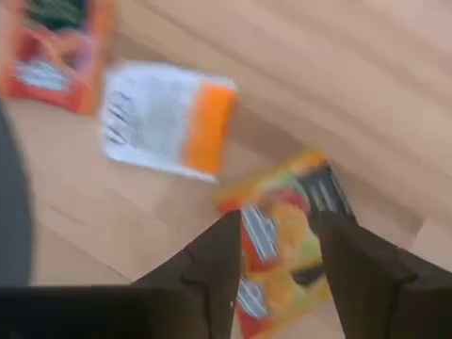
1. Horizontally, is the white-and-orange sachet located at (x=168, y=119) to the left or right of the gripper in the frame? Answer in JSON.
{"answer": "left"}
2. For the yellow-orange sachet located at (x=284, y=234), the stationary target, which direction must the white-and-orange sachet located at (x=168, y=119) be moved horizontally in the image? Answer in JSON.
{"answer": "right"}
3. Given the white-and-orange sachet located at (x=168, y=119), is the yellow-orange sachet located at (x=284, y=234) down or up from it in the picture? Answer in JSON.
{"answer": "down"}
